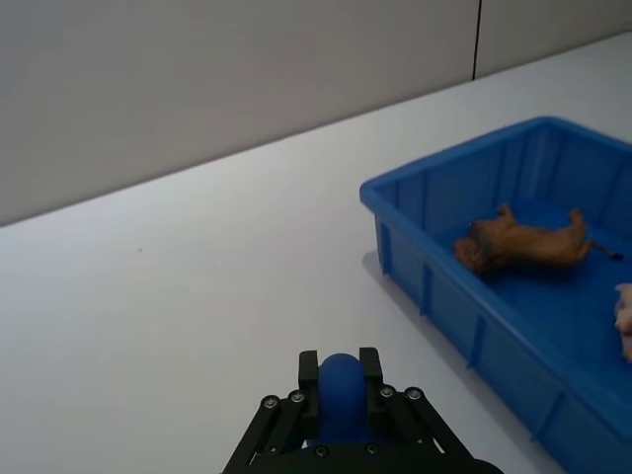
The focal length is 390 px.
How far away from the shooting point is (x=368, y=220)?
0.343m

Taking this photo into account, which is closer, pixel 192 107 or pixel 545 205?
pixel 545 205

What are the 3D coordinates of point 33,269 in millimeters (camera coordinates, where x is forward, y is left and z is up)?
(341, 252, -34)

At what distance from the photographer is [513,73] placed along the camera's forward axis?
0.580 m

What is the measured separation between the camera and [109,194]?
1.437 feet

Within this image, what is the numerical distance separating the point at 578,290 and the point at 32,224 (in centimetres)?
49.2

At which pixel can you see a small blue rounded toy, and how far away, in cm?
(342,393), 15.2 cm

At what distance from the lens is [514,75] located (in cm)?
57.2

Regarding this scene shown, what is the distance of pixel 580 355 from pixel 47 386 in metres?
0.323

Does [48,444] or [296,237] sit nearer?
[48,444]

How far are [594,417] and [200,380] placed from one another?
0.657ft

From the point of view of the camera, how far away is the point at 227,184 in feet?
1.389

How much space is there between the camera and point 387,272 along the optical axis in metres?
0.282

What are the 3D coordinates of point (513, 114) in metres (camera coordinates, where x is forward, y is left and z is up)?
(0.478, -0.243, 0.145)

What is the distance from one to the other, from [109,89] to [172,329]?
0.268 meters

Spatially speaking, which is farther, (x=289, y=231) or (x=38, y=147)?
(x=38, y=147)

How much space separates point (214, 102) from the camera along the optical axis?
443 mm

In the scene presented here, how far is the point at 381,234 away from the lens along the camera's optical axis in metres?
0.256
